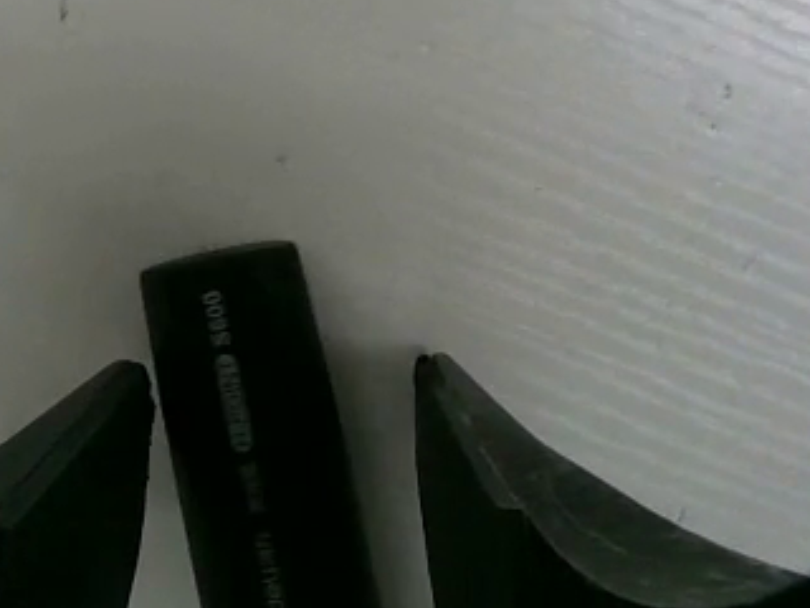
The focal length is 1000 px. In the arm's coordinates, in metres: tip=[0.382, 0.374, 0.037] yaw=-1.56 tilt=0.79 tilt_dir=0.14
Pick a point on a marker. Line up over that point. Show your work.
Marker: at (246, 393)
Going straight down, the gripper lands at: (281, 379)
Offset right in the image ≈ -0.003 m
Offset up in the image ≈ 0.001 m
Image right, in the arm's axes = (cos(yaw), sin(yaw)) = (cos(-1.56), sin(-1.56)) = (0.011, -1.000)
Image up, in the arm's axes = (-sin(yaw), cos(yaw)) = (1.000, 0.011)
Move = offset right × image right + offset up × image up = -0.003 × (0.011, -1.000) + 0.001 × (1.000, 0.011) = (0.001, 0.003) m
Target = tip + move = (0.382, 0.374) + (0.001, 0.003) = (0.383, 0.377) m
Distance to move = √(0.001² + 0.003²) = 0.003 m
Lined up to begin with (within 0.02 m)? 0.003 < 0.02, so yes
